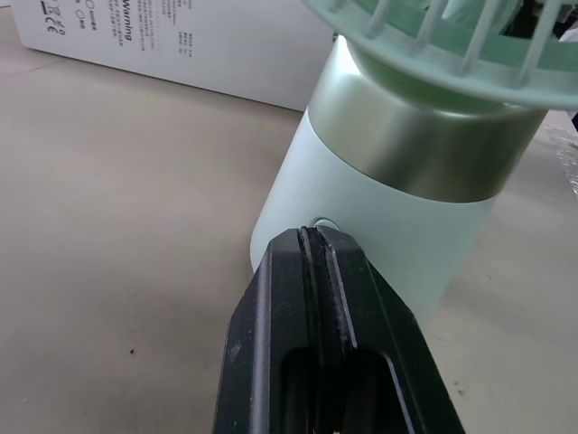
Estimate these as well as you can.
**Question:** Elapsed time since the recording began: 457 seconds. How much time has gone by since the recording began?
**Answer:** 457 seconds have gone by since the recording began.

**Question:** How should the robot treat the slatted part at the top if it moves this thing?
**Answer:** Gently, without squeezing the slats

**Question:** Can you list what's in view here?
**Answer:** Pale green fan, white printed box, black gripper, tabletop

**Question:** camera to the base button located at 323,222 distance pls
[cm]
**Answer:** Depth: 10.7cm.

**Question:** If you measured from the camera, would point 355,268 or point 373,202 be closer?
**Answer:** Point 355,268 is closest.

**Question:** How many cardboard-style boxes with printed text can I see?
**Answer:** There is one box with printed text.

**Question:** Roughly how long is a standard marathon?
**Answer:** A standard marathon is about 42.2 kilometres long.

